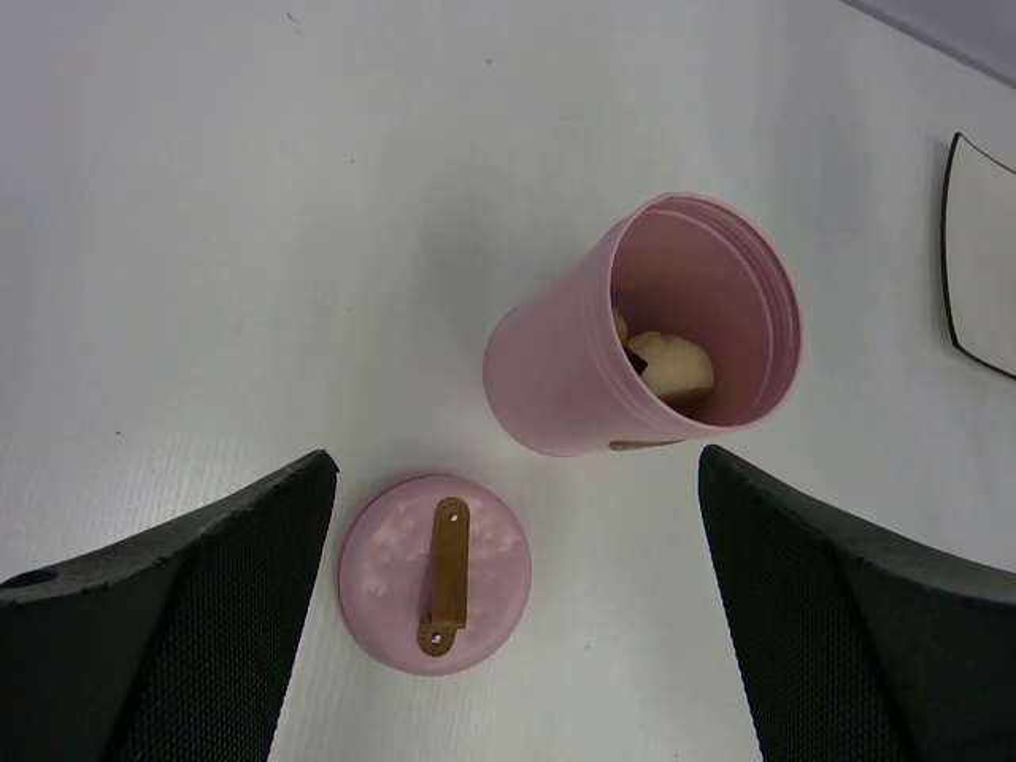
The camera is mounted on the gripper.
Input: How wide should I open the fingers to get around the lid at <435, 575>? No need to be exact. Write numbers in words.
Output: Eleven centimetres.
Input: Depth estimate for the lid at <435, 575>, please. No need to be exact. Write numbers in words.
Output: Thirty-three centimetres.
